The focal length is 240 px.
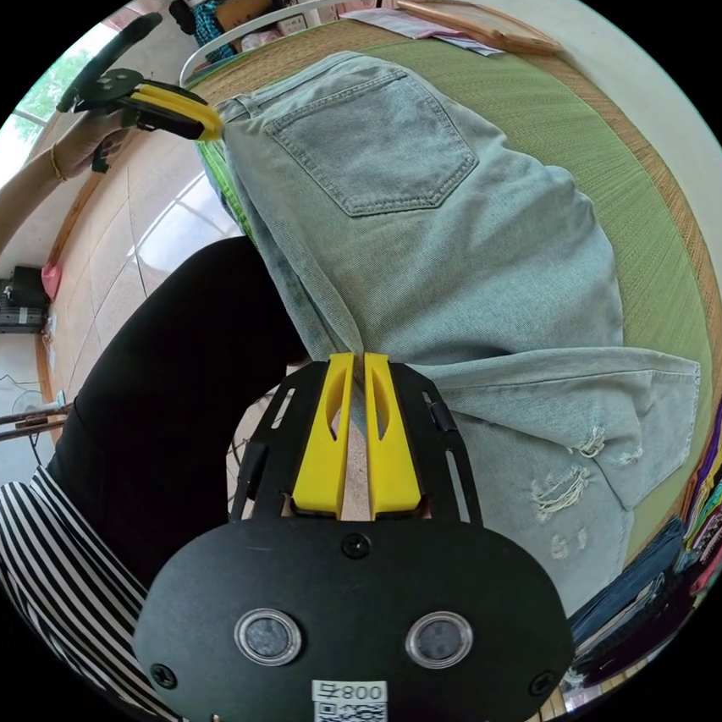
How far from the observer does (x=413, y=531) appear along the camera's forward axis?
4.7 cm

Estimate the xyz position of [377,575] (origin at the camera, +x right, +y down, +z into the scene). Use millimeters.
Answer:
(4, 46, 38)

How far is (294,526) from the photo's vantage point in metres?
0.047

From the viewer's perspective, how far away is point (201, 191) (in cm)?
98.2

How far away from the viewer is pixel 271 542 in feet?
0.141

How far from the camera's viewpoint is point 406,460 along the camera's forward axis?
7.0 cm

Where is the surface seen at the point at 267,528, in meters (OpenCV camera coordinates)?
(-0.022, 0.040, 0.045)

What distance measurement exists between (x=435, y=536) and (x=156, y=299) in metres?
0.316

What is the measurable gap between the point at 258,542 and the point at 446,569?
0.143 ft

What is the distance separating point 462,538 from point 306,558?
3.7 centimetres

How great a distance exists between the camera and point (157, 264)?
1025mm

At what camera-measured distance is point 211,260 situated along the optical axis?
240mm

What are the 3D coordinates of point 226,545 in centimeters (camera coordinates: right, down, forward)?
(-3.2, 4.4, 4.0)

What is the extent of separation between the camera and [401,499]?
6.0 cm

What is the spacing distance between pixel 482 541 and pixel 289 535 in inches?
1.85

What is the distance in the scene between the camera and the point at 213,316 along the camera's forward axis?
0.236 meters
